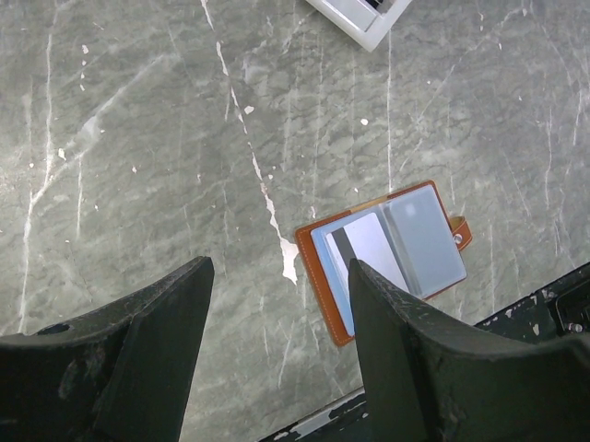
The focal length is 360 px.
Point <518, 267> has a depth from the camera of thirty-nine centimetres.
Point <86, 114> is at a depth of twenty-six centimetres.
In this image, the depth of point <299, 13> is roughly thirty-four centimetres.
Point <335, 124> is at a depth of thirty-three centimetres.
Point <430, 216> has a depth from the camera of thirty-four centimetres.
